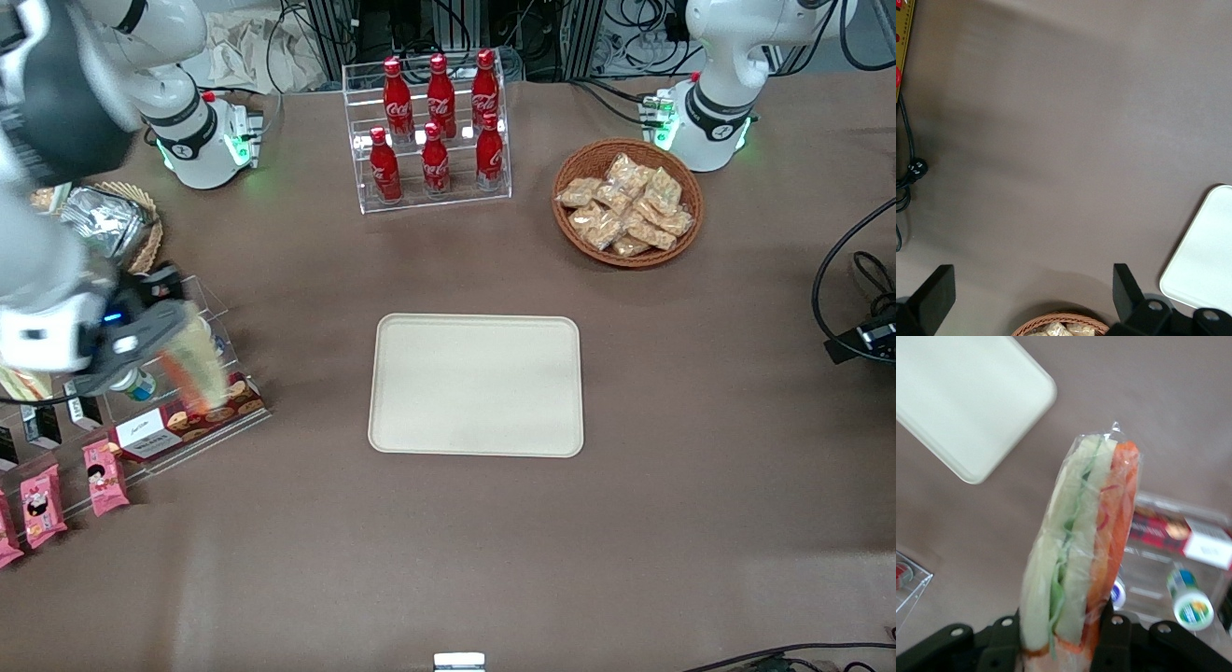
Measured point to point, the sandwich at (1079, 546) and the surface at (930, 471) are 0.543 m apart.
The estimated depth of the surface at (925, 597) from the camera is 0.663 m.
In this image, the depth of the surface at (912, 546) is roughly 0.634 m.
The photo places the sandwich at (1079, 546) at a depth of 0.125 m.
From the viewpoint, the surface at (962, 524) is farther than the surface at (1203, 519) by approximately 0.096 m.
Between the surface at (1215, 587) and the surface at (930, 471), the one closer to the camera is the surface at (1215, 587).
The depth of the surface at (1068, 422) is 0.509 m.
